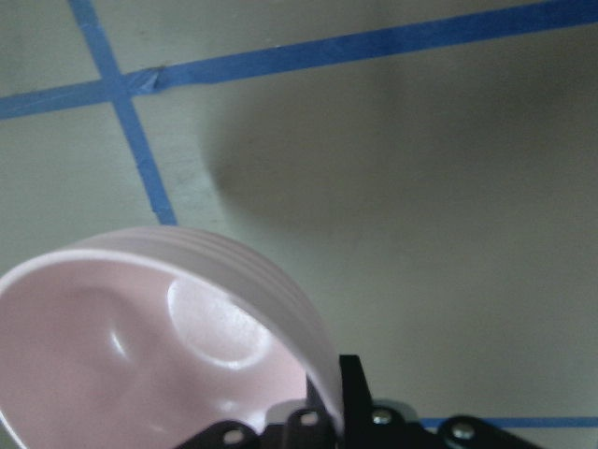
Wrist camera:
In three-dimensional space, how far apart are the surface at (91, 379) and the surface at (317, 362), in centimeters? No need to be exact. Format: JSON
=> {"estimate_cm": 10}
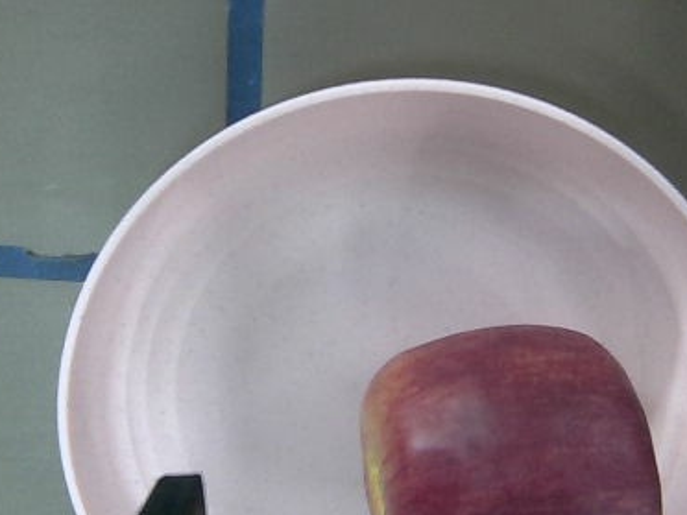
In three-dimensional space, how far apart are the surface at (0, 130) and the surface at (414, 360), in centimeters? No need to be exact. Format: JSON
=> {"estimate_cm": 14}
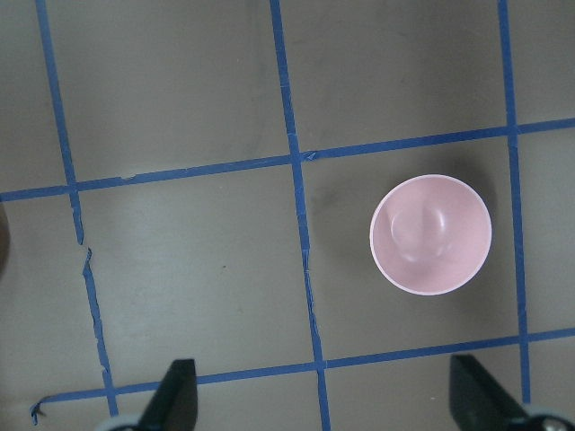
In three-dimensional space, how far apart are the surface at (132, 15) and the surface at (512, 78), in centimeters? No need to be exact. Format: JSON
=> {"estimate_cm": 40}
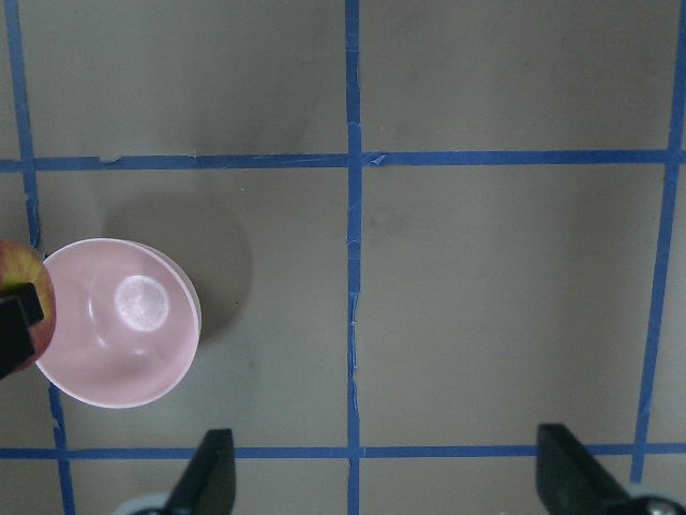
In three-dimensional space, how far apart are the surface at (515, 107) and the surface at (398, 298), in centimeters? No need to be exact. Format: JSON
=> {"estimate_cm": 16}
